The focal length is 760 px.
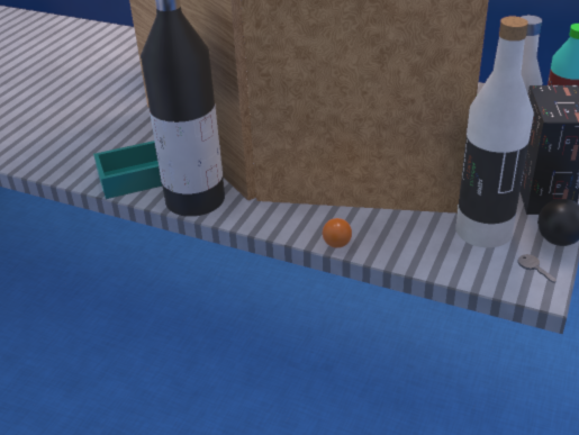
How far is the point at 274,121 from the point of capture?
1020 mm

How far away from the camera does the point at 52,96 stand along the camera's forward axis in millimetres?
1391

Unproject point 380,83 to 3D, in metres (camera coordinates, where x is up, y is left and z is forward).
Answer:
(0.171, -0.116, 0.961)

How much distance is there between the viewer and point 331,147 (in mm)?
1031

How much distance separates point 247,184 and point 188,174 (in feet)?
0.305

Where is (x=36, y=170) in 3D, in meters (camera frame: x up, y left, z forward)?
(0.074, 0.398, 1.195)

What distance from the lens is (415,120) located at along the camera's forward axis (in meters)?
0.986

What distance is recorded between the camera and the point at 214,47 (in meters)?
1.010

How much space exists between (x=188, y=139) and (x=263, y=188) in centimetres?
14.2

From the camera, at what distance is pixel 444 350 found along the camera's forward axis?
1.701m

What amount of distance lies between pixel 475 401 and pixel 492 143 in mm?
839

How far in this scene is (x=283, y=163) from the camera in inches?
41.70

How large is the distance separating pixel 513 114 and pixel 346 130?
8.84 inches

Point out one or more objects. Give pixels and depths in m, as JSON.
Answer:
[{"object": "tray", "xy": [128, 162], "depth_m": 1.182}, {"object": "ball", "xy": [336, 233], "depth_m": 0.989}, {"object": "key", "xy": [534, 264], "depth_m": 0.967}]

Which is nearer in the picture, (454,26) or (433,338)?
(454,26)

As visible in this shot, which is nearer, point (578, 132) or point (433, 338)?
point (578, 132)

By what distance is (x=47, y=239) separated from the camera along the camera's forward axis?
6.805 ft
